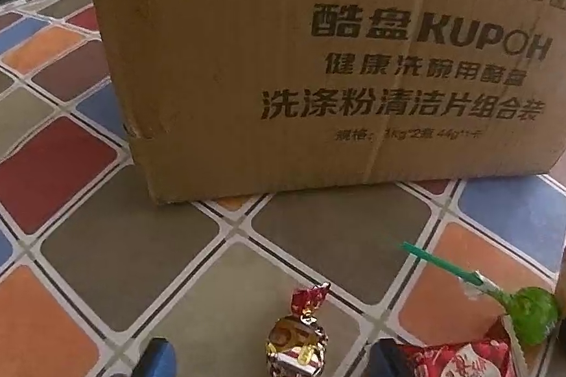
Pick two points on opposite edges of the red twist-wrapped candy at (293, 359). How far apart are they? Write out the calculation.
True size ≈ 1.9 cm
Endpoints: (266, 356), (323, 364)
Apparent size = √((323 − 266)² + (364 − 356)²) = 58 px
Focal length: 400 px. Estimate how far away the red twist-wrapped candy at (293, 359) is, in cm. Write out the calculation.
Depth = focal length × true size ÷ apparent size = 400 × 1.9 ÷ 58 = 13.1 cm
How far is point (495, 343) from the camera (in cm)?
13.0
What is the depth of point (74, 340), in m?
0.147
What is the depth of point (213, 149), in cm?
15.2
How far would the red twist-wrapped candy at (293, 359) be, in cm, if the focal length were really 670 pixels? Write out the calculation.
Depth = focal length × true size ÷ apparent size = 670 × 1.9 ÷ 58 = 21.9 cm
